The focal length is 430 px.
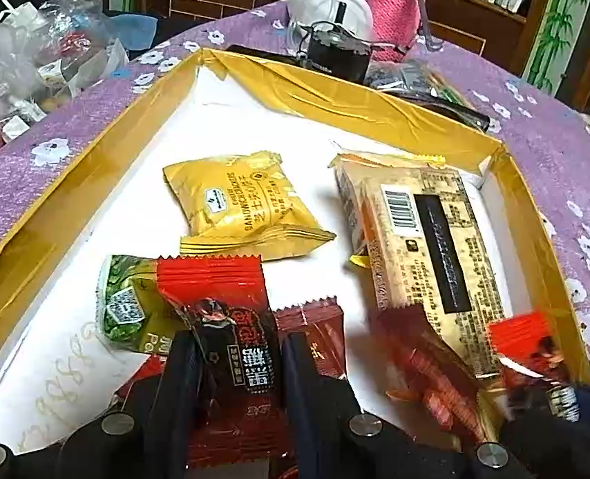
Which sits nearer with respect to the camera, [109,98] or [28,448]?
[28,448]

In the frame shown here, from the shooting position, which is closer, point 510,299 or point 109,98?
point 510,299

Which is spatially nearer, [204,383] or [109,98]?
[204,383]

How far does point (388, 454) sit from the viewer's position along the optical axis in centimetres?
7.1

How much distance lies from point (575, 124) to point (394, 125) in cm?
43.9

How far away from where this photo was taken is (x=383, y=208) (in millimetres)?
185

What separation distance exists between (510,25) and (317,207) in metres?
1.150

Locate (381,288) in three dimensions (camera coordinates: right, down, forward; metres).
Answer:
(0.037, 0.021, 0.176)

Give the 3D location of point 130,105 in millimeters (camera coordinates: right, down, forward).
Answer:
(-81, -68, 194)

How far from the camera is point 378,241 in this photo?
7.10 inches

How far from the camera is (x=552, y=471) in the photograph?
0.087m

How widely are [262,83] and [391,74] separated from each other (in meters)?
0.145

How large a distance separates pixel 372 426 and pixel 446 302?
0.337 ft

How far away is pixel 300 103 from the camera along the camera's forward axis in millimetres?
283

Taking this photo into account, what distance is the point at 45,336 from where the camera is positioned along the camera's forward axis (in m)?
0.142

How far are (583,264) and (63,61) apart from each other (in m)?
1.033

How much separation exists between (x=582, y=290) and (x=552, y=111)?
40.5 cm

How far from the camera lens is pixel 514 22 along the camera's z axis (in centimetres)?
98.7

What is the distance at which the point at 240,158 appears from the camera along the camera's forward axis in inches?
8.08

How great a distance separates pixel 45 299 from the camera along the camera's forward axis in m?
0.152

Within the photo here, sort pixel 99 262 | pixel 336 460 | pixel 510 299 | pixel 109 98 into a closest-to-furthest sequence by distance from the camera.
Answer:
pixel 336 460, pixel 99 262, pixel 510 299, pixel 109 98

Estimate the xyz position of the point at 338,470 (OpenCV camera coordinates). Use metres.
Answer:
(0.009, 0.043, 0.071)

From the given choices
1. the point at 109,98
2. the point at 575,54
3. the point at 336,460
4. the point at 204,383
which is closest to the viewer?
the point at 336,460
